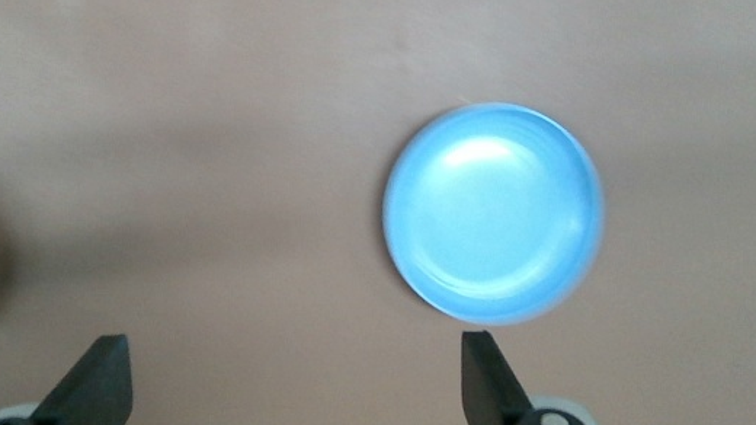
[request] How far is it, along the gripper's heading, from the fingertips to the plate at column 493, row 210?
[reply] 35.5 centimetres
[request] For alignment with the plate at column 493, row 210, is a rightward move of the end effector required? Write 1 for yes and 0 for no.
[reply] 1
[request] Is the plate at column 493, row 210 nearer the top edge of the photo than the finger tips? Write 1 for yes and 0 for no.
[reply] 1
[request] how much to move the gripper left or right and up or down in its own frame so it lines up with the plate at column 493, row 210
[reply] 16.3 centimetres right; 5.1 centimetres down
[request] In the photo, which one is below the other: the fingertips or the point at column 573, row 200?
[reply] the fingertips
